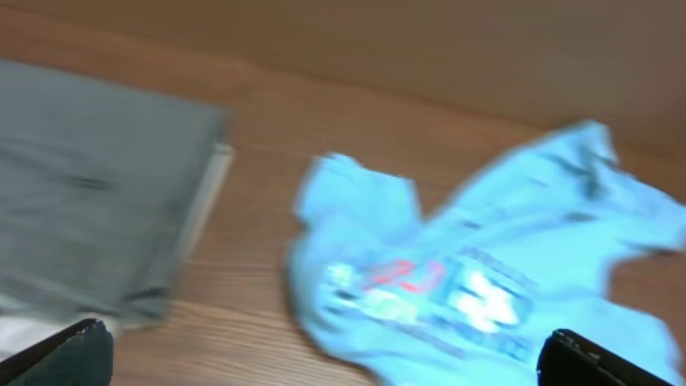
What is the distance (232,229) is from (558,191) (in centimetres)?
45.2

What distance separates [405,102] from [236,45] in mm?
261

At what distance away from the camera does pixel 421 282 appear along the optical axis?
1.708 feet

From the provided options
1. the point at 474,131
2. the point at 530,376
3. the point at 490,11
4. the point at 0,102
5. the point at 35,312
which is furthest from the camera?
the point at 474,131

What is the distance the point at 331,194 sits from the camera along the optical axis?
0.559 metres

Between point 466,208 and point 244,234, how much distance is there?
0.287 meters

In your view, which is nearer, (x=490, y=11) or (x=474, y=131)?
(x=490, y=11)

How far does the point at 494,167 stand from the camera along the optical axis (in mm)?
635

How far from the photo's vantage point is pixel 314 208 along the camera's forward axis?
54.1cm

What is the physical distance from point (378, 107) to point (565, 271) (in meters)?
0.332

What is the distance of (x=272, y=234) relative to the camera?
0.509m

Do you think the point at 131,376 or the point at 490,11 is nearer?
the point at 131,376

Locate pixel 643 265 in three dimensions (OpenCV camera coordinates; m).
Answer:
(0.407, 0.098, 0.622)

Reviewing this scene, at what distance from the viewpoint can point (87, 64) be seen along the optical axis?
58.1cm

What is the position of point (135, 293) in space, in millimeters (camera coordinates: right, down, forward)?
(-175, 85, 378)

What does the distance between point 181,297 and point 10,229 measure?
0.524 ft

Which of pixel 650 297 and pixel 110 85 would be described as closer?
pixel 110 85

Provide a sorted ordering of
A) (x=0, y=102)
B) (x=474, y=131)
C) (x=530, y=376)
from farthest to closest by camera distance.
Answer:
(x=474, y=131) → (x=530, y=376) → (x=0, y=102)

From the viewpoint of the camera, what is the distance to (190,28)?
24.20 inches

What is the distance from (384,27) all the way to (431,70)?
0.334 ft

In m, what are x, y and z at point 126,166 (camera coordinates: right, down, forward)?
(-0.209, -0.026, 0.429)

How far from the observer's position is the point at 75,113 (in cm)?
44.3

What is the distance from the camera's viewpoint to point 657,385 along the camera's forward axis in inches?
2.73
